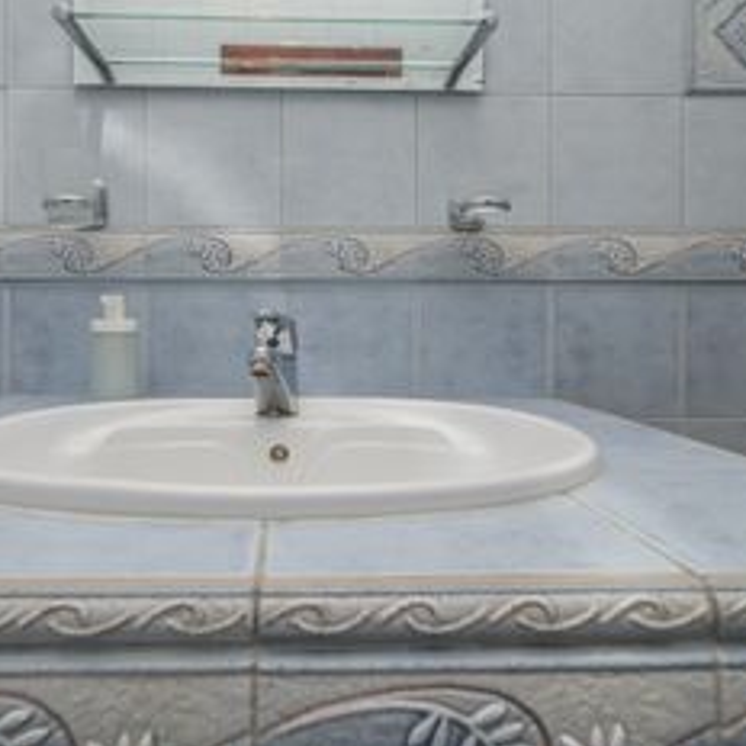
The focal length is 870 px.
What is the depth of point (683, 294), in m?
1.245
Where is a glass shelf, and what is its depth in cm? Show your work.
Position in the image: (278, 49)
Edge pixels: (72, 40), (480, 53)
Apparent size = √((480 − 72)² + (53 − 40)²) = 408 px
Physical size ≈ 56.0 cm
Depth = focal length × physical size / apparent size = 870 × 56.0 / 408 = 119.4 cm
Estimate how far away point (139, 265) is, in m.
1.217
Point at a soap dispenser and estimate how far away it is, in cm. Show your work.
Position in the image: (114, 352)
Edge pixels: (114, 294), (117, 397)
Apparent size = √((117 − 114)² + (397 − 294)²) = 103 px
Physical size ≈ 13.4 cm
Depth = focal length × physical size / apparent size = 870 × 13.4 / 103 = 113.2 cm
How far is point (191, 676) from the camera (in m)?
0.549
